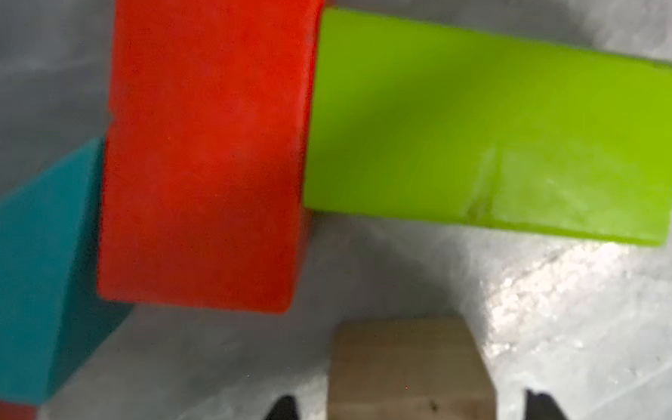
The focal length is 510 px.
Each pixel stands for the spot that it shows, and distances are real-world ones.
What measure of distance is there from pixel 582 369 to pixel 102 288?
100 millimetres

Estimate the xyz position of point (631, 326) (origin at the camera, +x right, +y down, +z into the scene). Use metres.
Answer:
(0.069, 0.026, 0.113)

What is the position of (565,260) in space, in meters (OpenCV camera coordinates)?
(0.052, 0.011, 0.110)

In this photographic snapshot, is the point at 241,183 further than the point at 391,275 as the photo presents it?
No

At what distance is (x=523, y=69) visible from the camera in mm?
73

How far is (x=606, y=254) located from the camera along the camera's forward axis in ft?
0.357

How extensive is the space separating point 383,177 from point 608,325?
2.83 inches

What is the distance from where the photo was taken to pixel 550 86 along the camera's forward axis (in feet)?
0.239

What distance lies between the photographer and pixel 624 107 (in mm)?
73

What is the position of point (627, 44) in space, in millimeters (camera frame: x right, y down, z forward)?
(63, -33, 97)

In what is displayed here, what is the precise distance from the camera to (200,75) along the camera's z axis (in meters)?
0.077

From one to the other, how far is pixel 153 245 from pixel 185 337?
0.041m

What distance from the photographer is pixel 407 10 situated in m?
0.099

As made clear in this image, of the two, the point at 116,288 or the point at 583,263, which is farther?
the point at 583,263

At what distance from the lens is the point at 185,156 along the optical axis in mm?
81

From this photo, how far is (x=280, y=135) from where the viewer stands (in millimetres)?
79

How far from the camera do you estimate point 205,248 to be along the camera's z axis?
0.085 m

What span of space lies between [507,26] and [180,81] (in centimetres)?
6.4

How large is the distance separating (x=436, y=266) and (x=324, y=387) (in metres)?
0.036

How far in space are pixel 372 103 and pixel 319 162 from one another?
0.012 meters

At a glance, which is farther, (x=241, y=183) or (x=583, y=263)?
(x=583, y=263)
